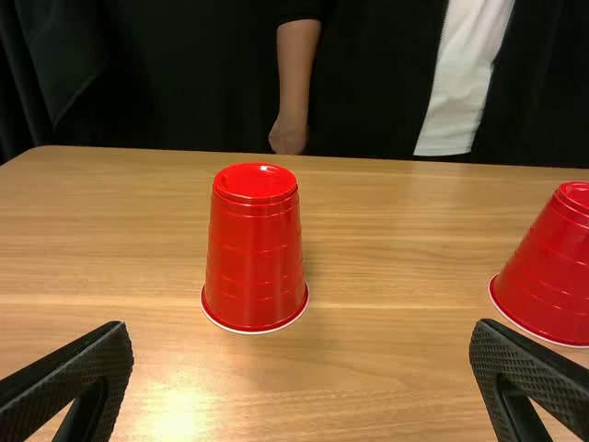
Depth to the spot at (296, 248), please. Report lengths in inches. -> 10.9 inches
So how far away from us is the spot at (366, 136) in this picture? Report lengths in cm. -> 68.5 centimeters
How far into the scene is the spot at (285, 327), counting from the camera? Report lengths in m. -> 0.294 meters
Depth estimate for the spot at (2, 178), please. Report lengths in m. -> 0.479 meters
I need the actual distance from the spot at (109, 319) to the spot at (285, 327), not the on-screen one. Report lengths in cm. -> 14.2 centimeters
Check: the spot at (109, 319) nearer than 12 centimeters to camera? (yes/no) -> no
